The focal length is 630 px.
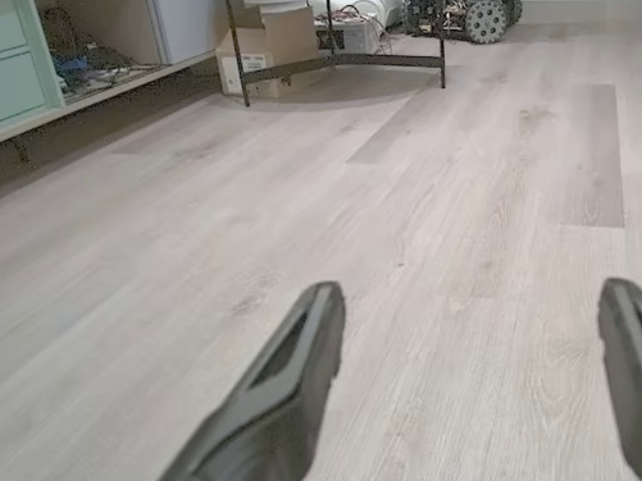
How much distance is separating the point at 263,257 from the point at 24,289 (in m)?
0.438

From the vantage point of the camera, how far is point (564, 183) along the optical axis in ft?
4.797

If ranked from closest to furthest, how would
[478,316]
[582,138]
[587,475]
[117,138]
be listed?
[587,475]
[478,316]
[582,138]
[117,138]

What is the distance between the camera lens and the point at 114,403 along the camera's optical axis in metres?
1.002

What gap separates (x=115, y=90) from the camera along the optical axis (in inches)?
82.29

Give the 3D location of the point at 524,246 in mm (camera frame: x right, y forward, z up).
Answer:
(399, 1223, -16)

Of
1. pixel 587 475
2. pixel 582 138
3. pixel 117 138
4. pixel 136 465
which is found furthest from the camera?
pixel 117 138

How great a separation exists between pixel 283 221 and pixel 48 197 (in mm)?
679

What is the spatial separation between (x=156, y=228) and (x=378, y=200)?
0.491 m

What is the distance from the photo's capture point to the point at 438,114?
2.090 meters

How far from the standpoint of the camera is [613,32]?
3068 mm

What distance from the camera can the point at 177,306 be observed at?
121.6 cm

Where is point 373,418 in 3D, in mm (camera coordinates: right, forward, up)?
(73, 878, -239)

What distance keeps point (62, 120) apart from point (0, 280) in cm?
121.2

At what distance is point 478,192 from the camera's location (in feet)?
4.868

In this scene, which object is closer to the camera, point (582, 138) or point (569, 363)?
point (569, 363)

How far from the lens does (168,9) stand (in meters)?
2.233

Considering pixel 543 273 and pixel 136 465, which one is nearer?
pixel 136 465

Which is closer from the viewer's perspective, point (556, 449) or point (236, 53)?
point (556, 449)

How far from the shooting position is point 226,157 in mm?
1918

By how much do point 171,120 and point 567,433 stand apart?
1.840m

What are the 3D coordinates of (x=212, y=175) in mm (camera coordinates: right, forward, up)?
(-276, 1791, 171)

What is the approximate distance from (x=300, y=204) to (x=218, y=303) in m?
0.424
